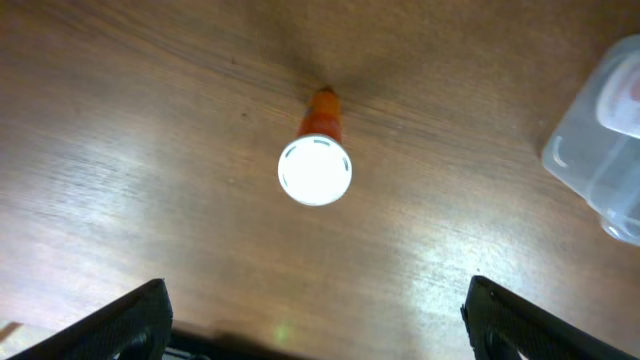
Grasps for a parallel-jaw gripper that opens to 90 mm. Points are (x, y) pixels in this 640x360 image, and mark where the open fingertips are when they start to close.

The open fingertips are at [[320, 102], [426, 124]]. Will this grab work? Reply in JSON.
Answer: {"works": false, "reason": "finger_hits_object"}

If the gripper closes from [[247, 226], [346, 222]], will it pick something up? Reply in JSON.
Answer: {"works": false, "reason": "misses"}

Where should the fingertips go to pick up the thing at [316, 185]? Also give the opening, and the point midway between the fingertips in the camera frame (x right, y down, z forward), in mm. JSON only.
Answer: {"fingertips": [[268, 141], [369, 158]], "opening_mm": 56, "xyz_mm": [-1, -17, 177]}

